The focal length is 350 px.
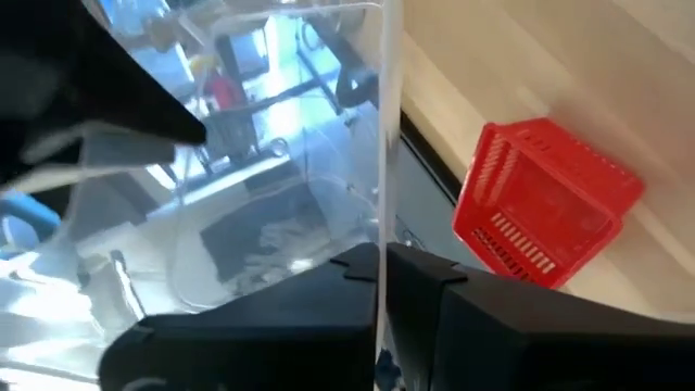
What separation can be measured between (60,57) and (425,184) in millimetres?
405

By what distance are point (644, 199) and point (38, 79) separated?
34.3 centimetres

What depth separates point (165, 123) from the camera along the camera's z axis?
177mm

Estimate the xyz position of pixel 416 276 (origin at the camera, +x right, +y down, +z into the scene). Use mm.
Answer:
(14, 16, 73)

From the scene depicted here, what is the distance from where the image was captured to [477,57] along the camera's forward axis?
0.32 meters

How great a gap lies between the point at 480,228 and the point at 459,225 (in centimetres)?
2.2

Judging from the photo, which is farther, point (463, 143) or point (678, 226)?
point (463, 143)

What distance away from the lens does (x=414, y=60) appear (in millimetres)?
413

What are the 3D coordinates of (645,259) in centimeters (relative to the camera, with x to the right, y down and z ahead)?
(22.5, 4.6, 26.5)

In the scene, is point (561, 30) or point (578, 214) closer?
point (561, 30)

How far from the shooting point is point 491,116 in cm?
34.2

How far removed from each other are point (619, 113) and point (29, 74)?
0.31 metres

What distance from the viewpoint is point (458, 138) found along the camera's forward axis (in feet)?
1.33

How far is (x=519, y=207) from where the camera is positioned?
357mm

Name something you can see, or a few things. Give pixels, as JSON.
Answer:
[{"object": "clear basket", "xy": [382, 217]}]

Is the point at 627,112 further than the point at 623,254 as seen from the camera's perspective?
No

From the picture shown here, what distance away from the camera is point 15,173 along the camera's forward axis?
0.535 feet

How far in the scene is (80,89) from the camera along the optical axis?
0.14 metres
